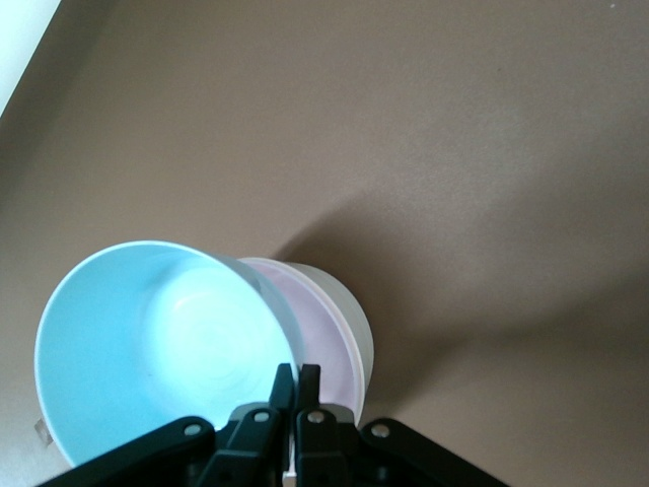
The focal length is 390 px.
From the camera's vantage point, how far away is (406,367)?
0.751 feet

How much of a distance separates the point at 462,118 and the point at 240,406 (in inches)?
6.61

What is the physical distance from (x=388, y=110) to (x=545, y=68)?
0.250ft

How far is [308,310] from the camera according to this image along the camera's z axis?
220mm

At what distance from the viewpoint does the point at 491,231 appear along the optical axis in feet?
0.65

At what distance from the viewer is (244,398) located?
0.20m

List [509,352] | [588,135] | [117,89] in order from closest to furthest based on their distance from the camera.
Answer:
[588,135] → [509,352] → [117,89]

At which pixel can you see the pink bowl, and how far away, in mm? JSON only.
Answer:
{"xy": [340, 341], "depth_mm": 215}

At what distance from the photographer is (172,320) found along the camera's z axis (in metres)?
0.20

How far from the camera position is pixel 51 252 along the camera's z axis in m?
0.39

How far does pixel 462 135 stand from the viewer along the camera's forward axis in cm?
19.9

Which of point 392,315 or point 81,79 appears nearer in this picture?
point 392,315

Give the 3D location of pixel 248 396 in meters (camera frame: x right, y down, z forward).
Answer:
(-0.039, 0.075, 0.195)

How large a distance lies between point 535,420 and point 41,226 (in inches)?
17.79

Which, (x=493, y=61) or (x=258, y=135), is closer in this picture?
(x=493, y=61)

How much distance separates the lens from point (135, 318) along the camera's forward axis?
0.19m

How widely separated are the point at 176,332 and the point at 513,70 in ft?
0.68

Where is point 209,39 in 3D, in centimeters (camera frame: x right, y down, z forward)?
(-8.0, -14.1, 26.6)
